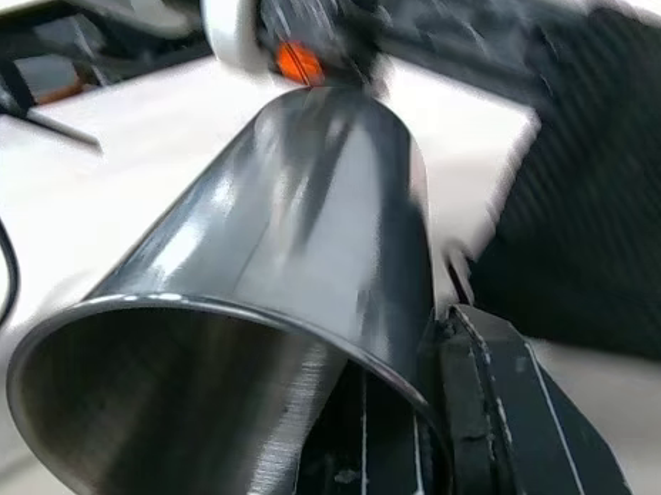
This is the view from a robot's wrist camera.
**Question:** Which is nearer in depth, the spot at pixel (x=157, y=468) or the spot at pixel (x=553, y=433)?
Options: the spot at pixel (x=157, y=468) | the spot at pixel (x=553, y=433)
**Answer:** the spot at pixel (x=553, y=433)

**Question:** Which is nearer in depth, the spot at pixel (x=141, y=80) or the spot at pixel (x=361, y=426)?
Options: the spot at pixel (x=141, y=80) | the spot at pixel (x=361, y=426)
**Answer:** the spot at pixel (x=361, y=426)

**Question:** Which is nearer in depth, the spot at pixel (x=419, y=431) or the spot at pixel (x=4, y=480)?
Options: the spot at pixel (x=4, y=480) | the spot at pixel (x=419, y=431)
**Answer:** the spot at pixel (x=419, y=431)

**Question:** Depth to the spot at pixel (x=593, y=437), please.
Options: 11.8 centimetres | 3.1 centimetres | 6.1 centimetres | 23.1 centimetres
**Answer:** 6.1 centimetres

**Question:** If you stretched a string from the spot at pixel (x=141, y=80) straight to the spot at pixel (x=4, y=480), how long would it be?
Options: 24.7 centimetres | 44.4 centimetres
**Answer:** 44.4 centimetres

**Question:** dist the spot at pixel (x=593, y=437) to the spot at pixel (x=361, y=426)?
Options: 2.6 centimetres | 4.9 centimetres
**Answer:** 2.6 centimetres

